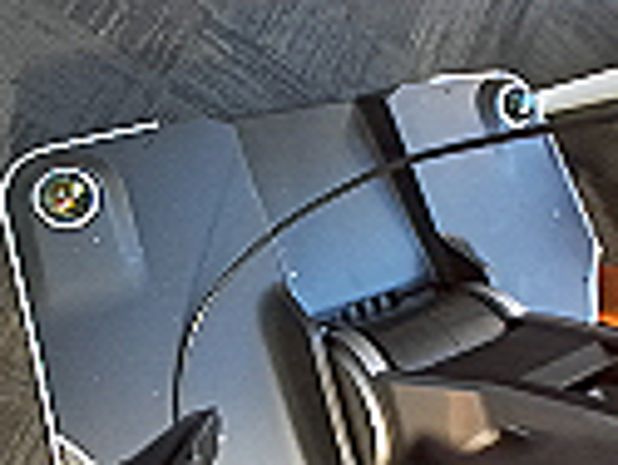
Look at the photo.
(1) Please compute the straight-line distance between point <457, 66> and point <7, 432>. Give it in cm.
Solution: 99.7
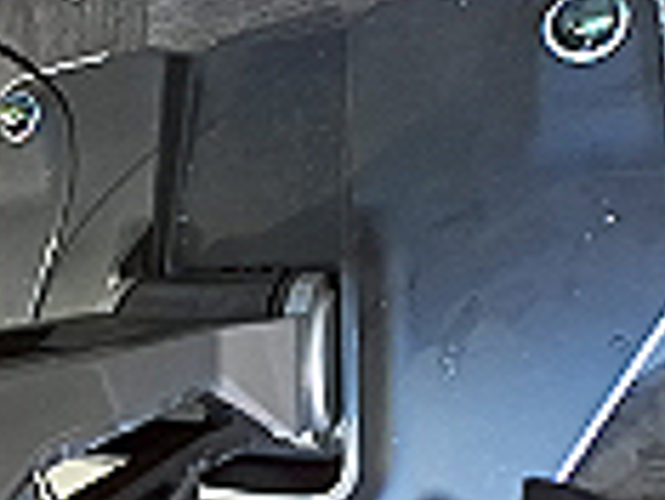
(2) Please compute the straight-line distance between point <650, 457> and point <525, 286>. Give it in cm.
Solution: 38.4
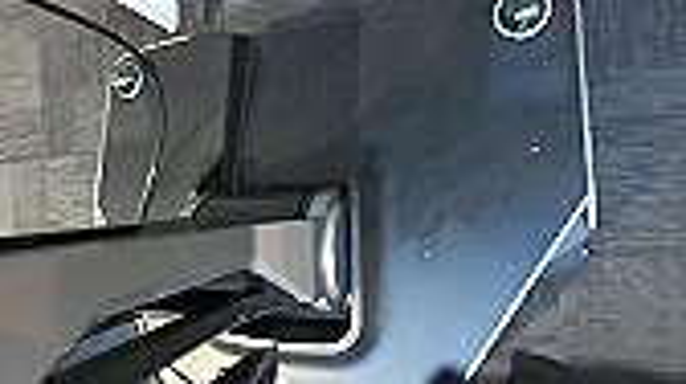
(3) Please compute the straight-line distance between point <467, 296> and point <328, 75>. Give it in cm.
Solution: 32.6
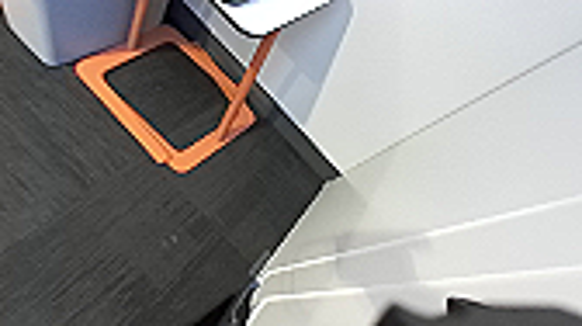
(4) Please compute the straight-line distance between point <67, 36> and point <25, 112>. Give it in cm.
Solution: 25.1
